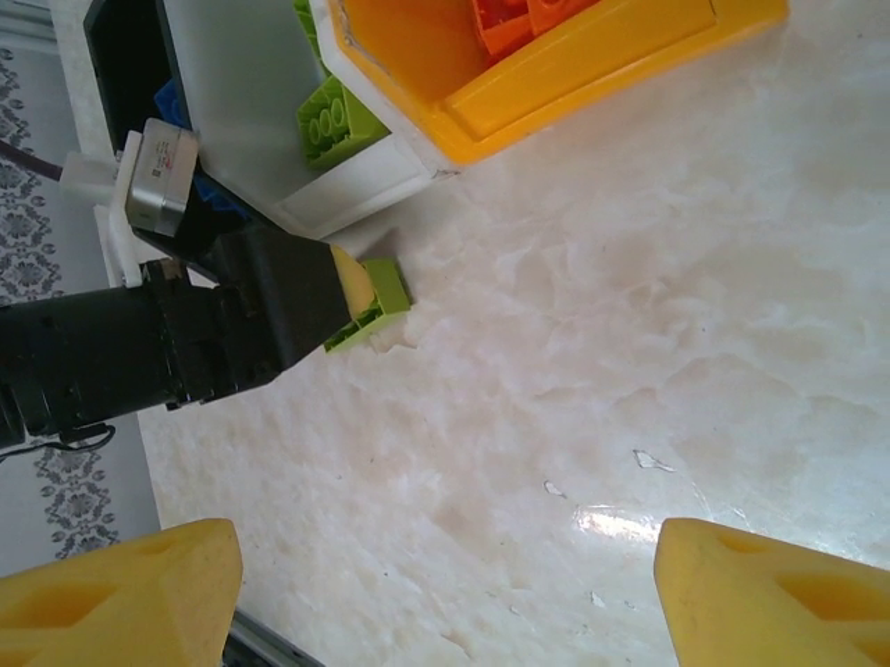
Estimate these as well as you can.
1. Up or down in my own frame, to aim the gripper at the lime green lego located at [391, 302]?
down
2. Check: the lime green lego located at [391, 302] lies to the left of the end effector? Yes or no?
yes
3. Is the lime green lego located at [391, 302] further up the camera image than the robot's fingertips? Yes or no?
yes
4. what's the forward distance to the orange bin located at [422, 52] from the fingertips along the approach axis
159mm
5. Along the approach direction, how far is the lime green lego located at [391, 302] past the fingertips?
199mm
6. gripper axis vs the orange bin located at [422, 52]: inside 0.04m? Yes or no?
no
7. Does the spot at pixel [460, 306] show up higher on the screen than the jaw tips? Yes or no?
yes
